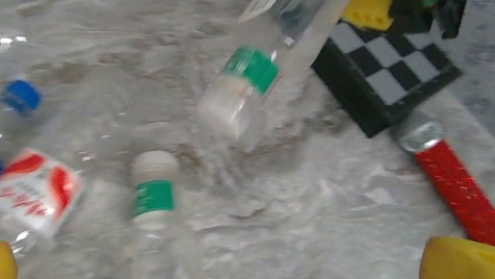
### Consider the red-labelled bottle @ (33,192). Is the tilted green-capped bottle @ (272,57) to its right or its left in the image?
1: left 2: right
2: right

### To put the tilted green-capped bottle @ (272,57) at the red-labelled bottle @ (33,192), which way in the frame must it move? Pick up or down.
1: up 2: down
2: down

